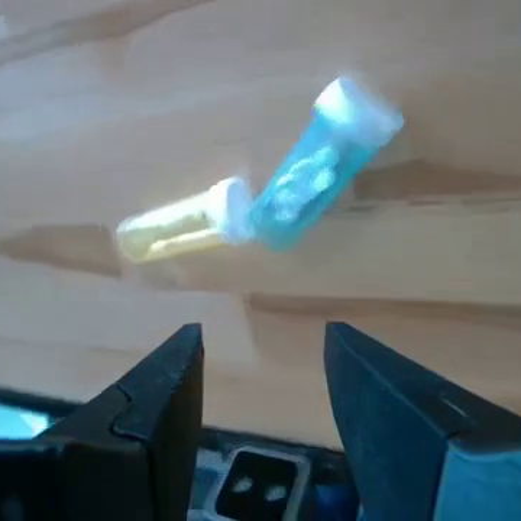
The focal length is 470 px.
If the pale green bottle at column 319, row 159 had been mistakenly moved to exactly where the yellow bottle at column 178, row 222 is, which way would it need to go back in the image, left or right? Right
If the wrist camera were rolled a full turn about its viewing axis before the shot, which side of the yellow bottle at column 178, row 222 would the pale green bottle at column 319, row 159 appear on, left or right? Right
